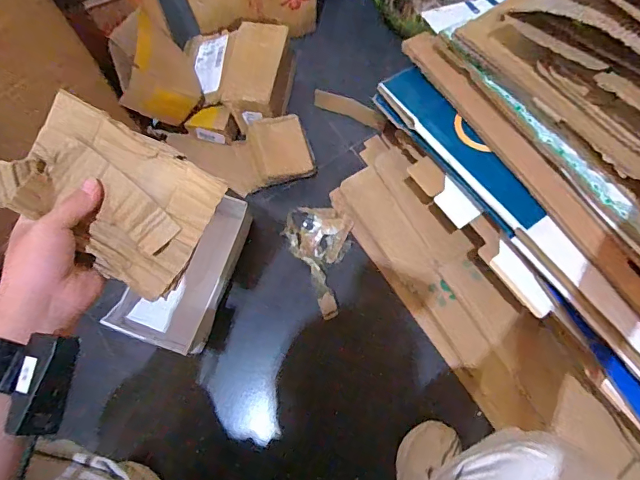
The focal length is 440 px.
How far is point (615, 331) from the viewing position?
0.587m

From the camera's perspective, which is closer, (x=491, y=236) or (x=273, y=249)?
(x=491, y=236)

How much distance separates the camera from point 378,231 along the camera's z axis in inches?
33.50

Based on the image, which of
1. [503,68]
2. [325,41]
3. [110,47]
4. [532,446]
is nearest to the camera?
[532,446]

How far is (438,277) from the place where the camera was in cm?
80.9

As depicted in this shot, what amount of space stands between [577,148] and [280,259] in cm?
52.8

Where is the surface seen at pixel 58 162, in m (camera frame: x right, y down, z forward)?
(-0.230, -0.068, 0.387)

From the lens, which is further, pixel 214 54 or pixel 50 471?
pixel 214 54

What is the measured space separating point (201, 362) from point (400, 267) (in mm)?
418

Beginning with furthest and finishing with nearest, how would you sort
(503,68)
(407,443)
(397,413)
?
(397,413) → (407,443) → (503,68)

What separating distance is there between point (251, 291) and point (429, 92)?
1.597 ft

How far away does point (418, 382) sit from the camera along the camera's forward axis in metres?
0.804

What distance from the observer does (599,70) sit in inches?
21.31

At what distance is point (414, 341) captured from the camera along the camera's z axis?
2.694ft

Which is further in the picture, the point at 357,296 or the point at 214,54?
the point at 214,54

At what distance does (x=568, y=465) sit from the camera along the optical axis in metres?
0.324

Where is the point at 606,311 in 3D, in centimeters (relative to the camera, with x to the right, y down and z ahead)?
(39.4, 9.9, 59.5)

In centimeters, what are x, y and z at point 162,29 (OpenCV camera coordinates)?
(-33.6, -44.9, 95.1)

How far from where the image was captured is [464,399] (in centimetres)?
76.6

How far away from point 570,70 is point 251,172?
1.870 feet

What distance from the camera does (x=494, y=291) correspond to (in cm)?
76.3

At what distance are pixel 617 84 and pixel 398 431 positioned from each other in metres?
0.640

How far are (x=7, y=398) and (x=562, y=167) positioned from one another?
0.688 meters
